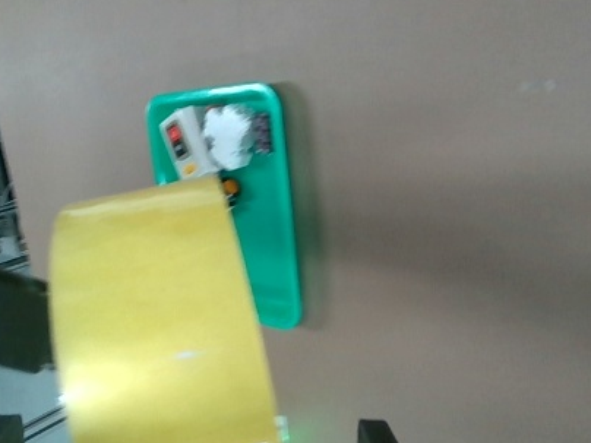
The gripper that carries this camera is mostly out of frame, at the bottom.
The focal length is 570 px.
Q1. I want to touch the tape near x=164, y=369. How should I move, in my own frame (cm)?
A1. left 0.6 cm, then up 2.9 cm, then back 2.7 cm

